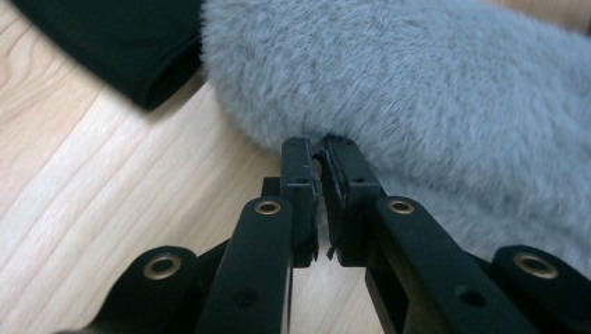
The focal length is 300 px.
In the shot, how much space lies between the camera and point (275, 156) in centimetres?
13.7

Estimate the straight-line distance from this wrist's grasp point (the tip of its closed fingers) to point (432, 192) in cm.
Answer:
4.8

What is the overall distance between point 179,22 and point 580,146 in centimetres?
17.0

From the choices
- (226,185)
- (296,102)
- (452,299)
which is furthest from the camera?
(226,185)

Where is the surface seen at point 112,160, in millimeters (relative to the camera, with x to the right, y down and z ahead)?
(-74, -3, 122)

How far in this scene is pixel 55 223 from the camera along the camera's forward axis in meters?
0.111

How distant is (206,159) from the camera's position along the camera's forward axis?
0.131 m

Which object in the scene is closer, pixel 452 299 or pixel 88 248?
pixel 452 299

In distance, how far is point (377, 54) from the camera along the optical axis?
10.1cm

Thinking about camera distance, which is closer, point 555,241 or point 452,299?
point 452,299

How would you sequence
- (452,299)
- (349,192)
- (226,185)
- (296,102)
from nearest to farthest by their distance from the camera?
(452,299), (349,192), (296,102), (226,185)

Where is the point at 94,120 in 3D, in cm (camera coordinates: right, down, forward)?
(-8.4, -2.0, 12.5)

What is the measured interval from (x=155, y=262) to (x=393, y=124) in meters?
0.080

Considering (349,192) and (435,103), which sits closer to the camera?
(349,192)

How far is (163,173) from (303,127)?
0.204 ft

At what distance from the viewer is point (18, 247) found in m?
0.106

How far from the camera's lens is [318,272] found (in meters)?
0.129

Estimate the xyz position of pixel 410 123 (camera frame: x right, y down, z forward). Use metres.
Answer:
(0.039, -0.015, 0.102)

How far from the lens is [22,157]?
115 mm

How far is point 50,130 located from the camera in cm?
12.0

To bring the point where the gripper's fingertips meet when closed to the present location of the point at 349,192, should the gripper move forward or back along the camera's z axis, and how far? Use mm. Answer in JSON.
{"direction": "back", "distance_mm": 27}

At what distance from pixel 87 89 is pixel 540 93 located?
0.186m

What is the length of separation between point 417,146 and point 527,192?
0.047m

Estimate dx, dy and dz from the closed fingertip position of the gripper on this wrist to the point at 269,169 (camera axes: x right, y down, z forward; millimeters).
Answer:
(-16, 5, 29)

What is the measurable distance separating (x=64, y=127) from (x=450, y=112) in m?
0.153

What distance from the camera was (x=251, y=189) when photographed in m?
0.132

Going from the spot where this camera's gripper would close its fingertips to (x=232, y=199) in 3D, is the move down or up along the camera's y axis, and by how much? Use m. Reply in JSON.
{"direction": "down", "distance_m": 0.018}
